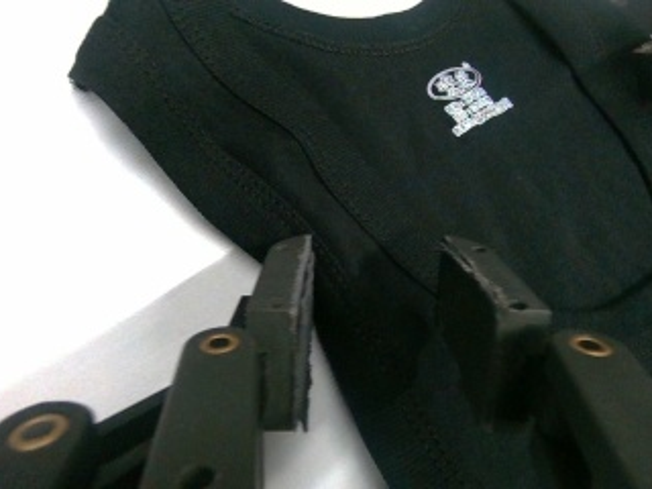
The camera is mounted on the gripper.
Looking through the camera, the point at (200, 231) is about 0.111 m away.
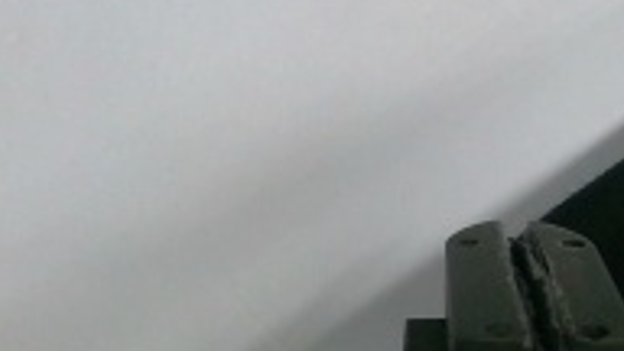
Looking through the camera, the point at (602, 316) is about 0.078 m away.
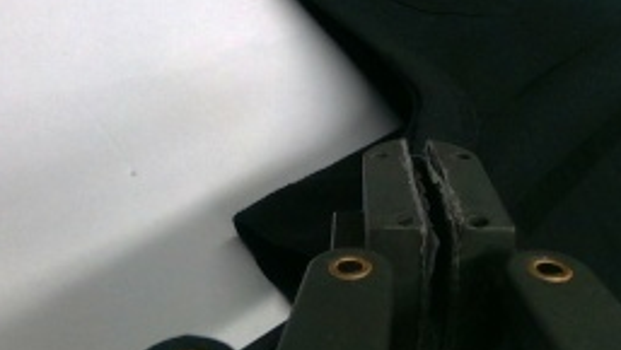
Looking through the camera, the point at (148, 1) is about 0.200 m away.
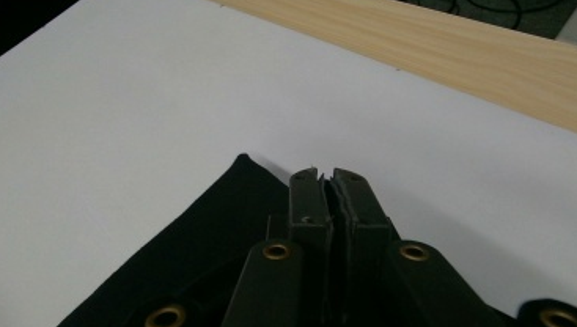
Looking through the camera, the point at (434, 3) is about 1.336 m away.
